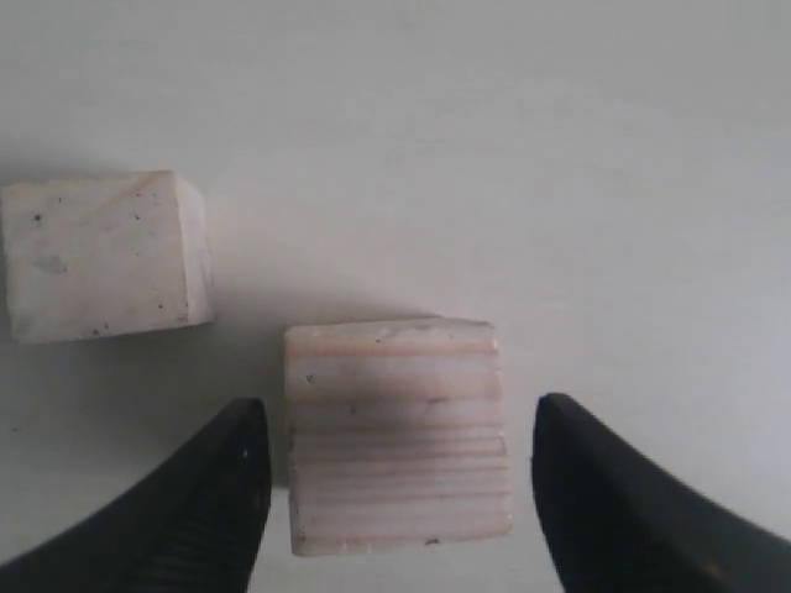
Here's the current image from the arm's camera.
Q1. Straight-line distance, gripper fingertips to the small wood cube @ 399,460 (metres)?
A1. about 0.019 m

